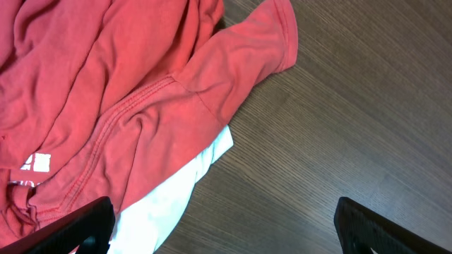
Input: how much further forward from the fingertips to the red garment at [92, 51]
I need it in centimeters. Answer in JSON.
Output: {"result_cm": 10.7}
Input: How far the fingers are from the sleeve at [248, 52], in centimeters? Answer in JSON.
Output: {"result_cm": 15.0}
Input: Compared with the jaws, is the red garment at [92, 51] on the left or the right? Answer in JSON.
Output: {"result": "left"}
Input: Up or down, and how much, to bring the fingers in line with the red garment at [92, 51] in the wrist camera picture, in centimeters? Answer in JSON. Positive means down.
Output: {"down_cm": -4.8}
